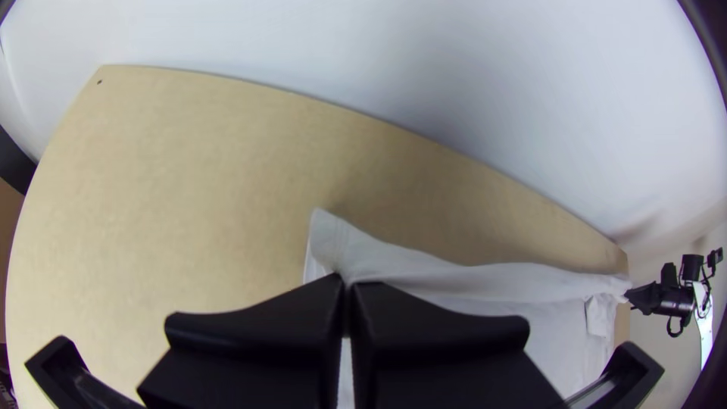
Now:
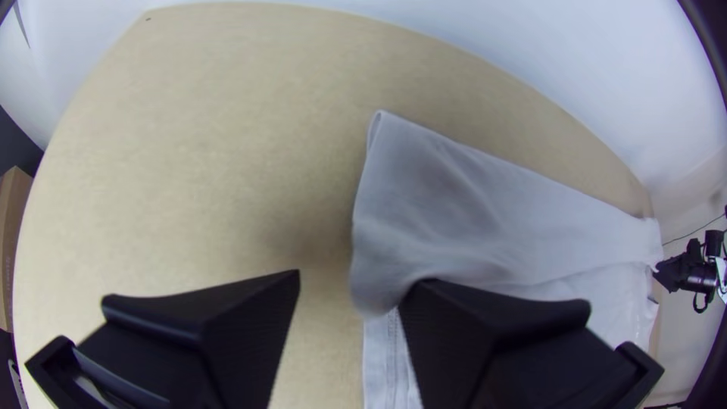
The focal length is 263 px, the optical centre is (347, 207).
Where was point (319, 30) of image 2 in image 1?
[270, 134]
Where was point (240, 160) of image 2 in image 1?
hidden
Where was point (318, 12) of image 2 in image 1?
[274, 98]
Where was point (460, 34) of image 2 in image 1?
[443, 124]
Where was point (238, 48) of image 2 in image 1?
[176, 161]
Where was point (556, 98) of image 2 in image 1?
[541, 184]
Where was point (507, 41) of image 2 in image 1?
[497, 132]
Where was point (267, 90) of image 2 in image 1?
[203, 237]
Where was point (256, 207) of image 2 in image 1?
hidden
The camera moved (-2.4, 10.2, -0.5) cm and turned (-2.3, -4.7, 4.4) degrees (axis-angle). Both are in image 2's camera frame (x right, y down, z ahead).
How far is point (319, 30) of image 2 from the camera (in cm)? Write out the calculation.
Match in image 1: (270, 134)
Lens distortion: too large to triangulate
Depth ≈ 20.0 cm
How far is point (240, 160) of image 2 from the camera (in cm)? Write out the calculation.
Match in image 1: hidden, so can't triangulate
Depth ≈ 14.4 cm
